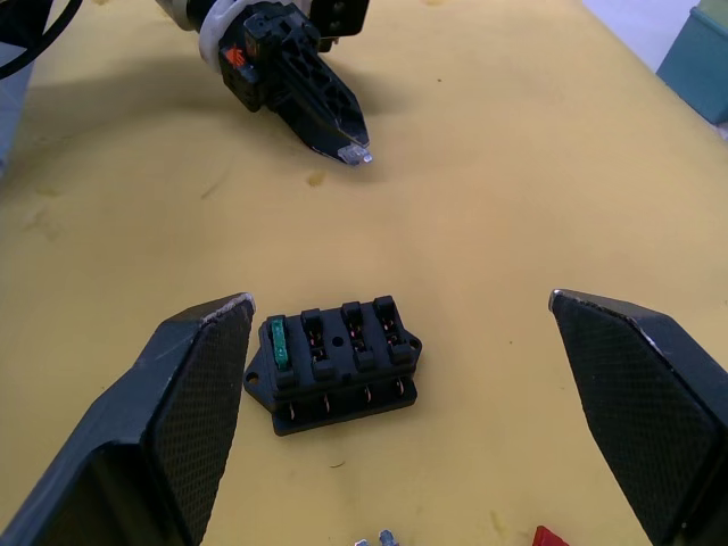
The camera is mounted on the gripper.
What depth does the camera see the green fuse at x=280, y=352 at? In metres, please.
0.174

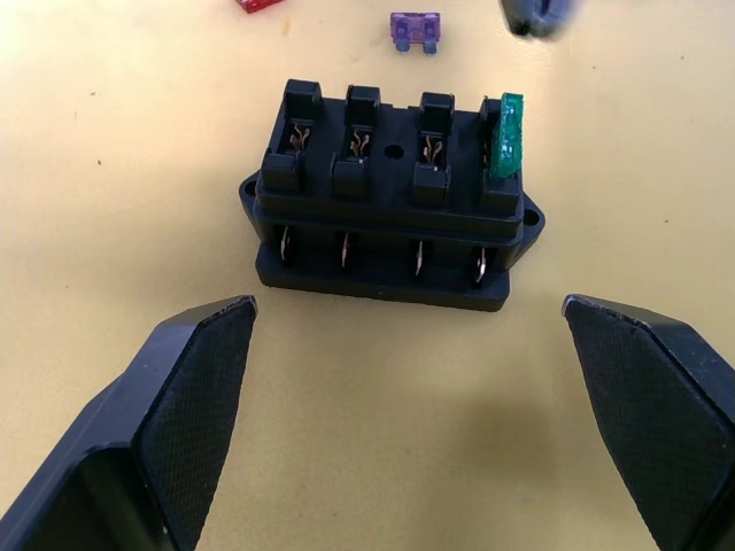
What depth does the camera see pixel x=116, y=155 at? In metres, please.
0.137

